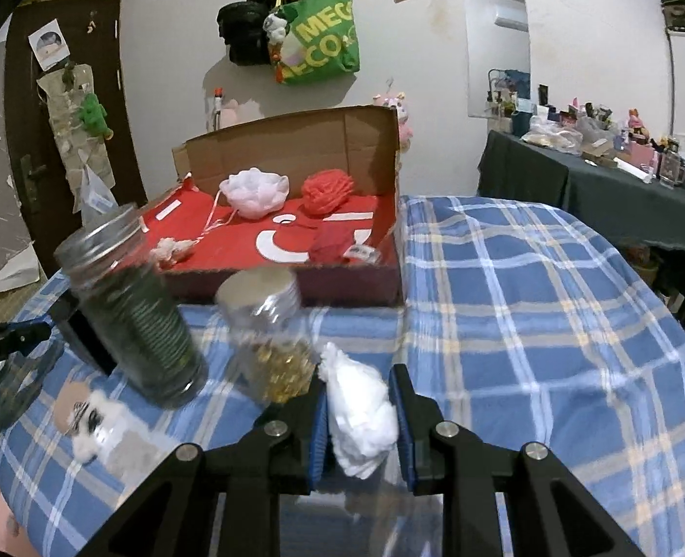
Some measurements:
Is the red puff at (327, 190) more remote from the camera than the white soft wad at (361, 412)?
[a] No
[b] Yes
[b] Yes
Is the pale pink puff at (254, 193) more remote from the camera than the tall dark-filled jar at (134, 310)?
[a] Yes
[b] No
[a] Yes
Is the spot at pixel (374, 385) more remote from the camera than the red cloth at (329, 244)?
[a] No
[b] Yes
[a] No
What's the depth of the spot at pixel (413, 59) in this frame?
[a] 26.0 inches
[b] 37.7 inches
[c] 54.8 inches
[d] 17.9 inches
[b] 37.7 inches
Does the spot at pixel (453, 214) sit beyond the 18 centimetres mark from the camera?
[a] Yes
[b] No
[a] Yes
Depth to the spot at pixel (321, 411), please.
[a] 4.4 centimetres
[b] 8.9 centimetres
[b] 8.9 centimetres
